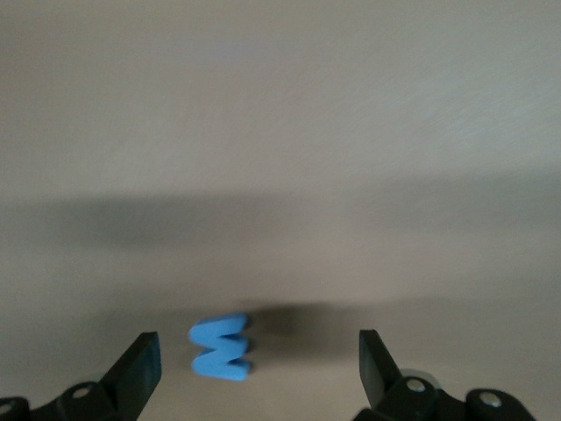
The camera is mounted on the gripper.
Give me the range from the camera to the spot at pixel column 476, row 30. Report lengths in cm. Looks like 17.4 cm.
At what distance from the camera does the spot at pixel column 282, row 32 appear, in cm? Close to 18.0 cm.
Tell me how far into the scene the spot at pixel column 410, row 231 sits, measured from the camera. Report lengths in cm. 18.7 cm.
What's the distance between the spot at pixel column 282, row 32 and the spot at pixel column 170, row 364, in cm? 20.2 cm or so.
How much distance separates the camera from the spot at pixel column 274, row 260, in cm? Maybe 19.4 cm.
For this image, is the spot at pixel column 124, row 320 less than 9 cm away from the camera? Write 1 for yes and 0 for no. 0
Length of the straight line joining the spot at pixel column 274, row 260 and the spot at pixel column 357, row 265, in cm? Somewhere around 4.7 cm.
How far is the spot at pixel column 476, row 30 to the spot at pixel column 410, row 231, in cm? About 11.0 cm apart.
